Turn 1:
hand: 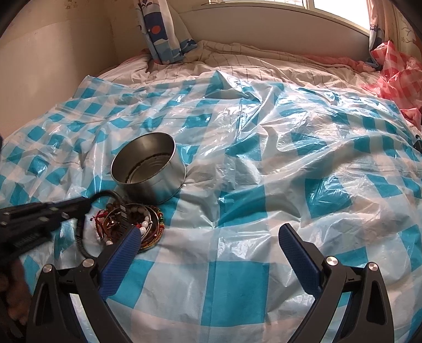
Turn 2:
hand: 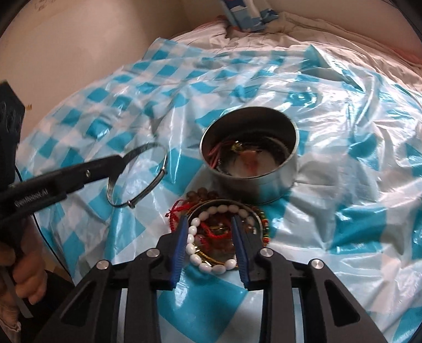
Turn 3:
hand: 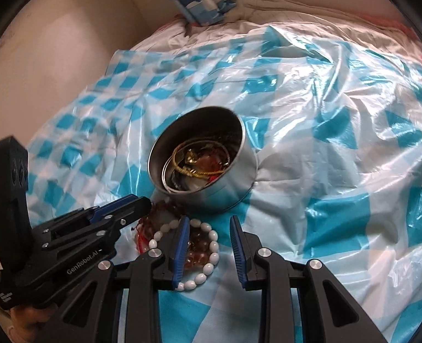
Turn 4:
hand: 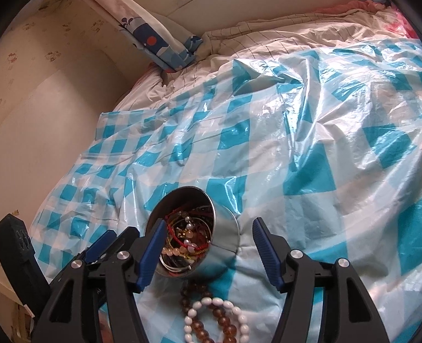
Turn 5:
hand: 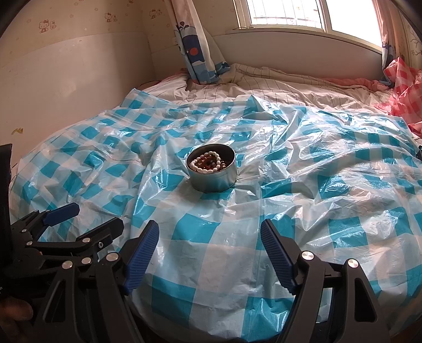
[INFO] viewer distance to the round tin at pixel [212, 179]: 30 centimeters.
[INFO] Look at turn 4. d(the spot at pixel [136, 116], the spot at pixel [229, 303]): 67 centimeters.
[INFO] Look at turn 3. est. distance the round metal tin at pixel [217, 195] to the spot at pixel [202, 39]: 73 centimeters.
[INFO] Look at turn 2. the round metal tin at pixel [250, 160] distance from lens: 18 centimeters.
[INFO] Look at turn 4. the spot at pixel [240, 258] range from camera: 15 centimeters.
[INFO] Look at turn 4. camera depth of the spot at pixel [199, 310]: 12 centimeters.
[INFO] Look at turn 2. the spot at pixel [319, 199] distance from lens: 13 centimeters.
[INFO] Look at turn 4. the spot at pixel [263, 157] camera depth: 21 centimeters.
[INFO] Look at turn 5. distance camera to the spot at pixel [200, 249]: 18 centimeters.
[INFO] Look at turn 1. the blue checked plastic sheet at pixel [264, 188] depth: 19 centimeters.
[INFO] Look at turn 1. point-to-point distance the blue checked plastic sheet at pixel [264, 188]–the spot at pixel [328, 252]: 10 centimeters.
